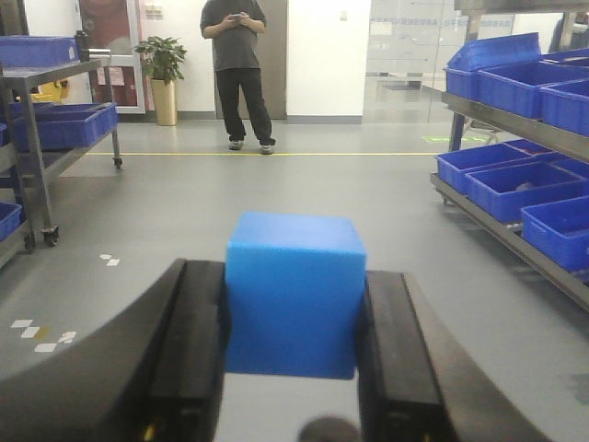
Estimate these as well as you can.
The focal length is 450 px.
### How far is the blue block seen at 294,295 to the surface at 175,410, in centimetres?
3.7 centimetres

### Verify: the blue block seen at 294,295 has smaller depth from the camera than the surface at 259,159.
yes

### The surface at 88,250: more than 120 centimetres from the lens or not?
yes

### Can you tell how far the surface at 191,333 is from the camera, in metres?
0.088 metres

